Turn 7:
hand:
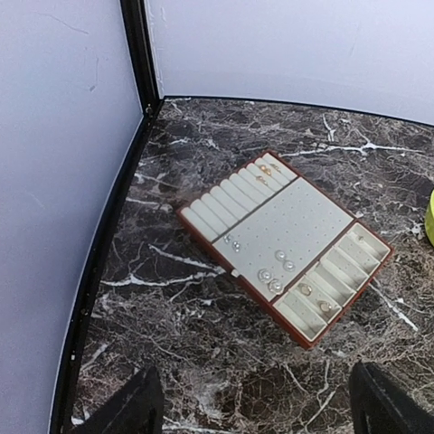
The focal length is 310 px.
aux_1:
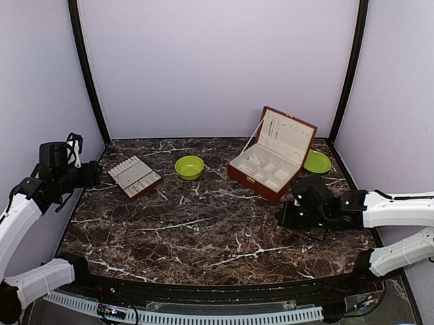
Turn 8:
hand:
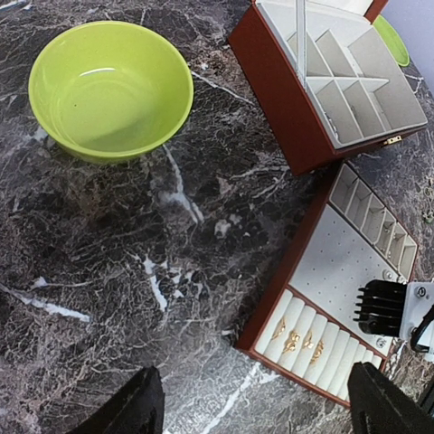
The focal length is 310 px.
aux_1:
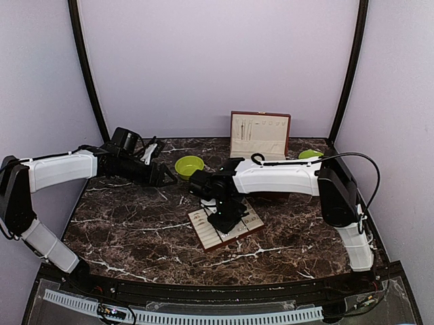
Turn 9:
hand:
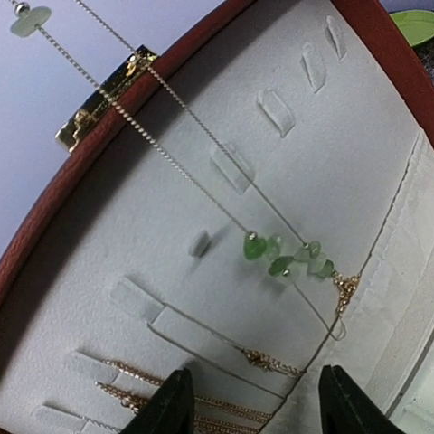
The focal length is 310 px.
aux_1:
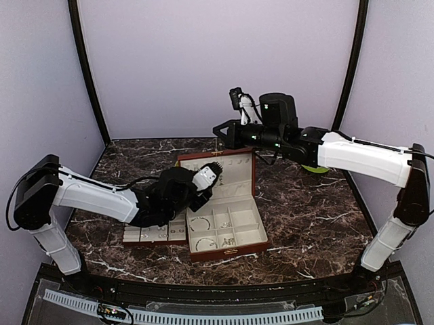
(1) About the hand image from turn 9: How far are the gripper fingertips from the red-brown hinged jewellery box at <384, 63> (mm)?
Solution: 152 millimeters.
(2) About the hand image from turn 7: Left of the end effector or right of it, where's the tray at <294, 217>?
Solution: Right.
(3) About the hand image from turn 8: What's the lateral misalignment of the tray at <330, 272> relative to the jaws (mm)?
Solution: Right 67 millimeters.
